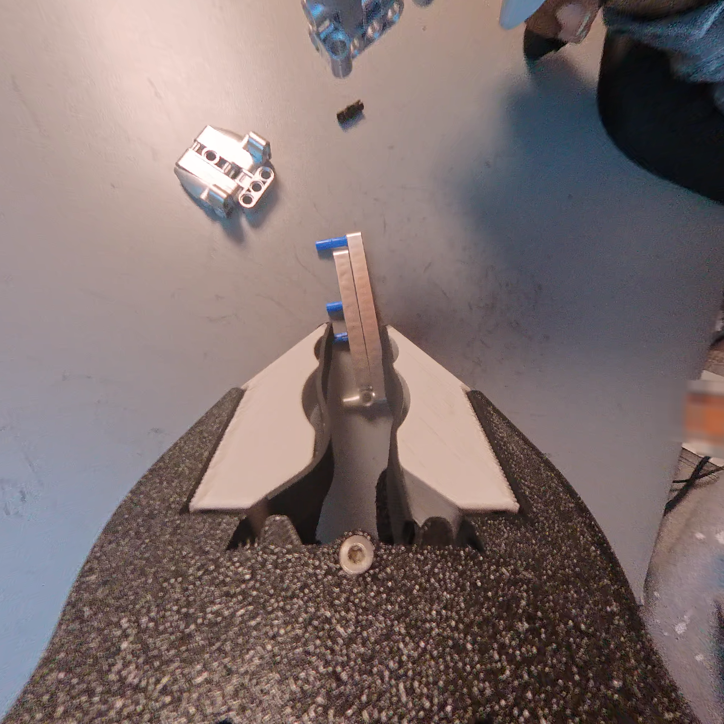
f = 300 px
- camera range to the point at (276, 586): 0.048m
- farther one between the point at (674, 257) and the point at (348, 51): the point at (674, 257)
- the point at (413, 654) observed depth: 0.041m
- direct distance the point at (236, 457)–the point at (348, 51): 0.123m
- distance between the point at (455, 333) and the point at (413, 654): 0.149m
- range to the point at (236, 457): 0.074m
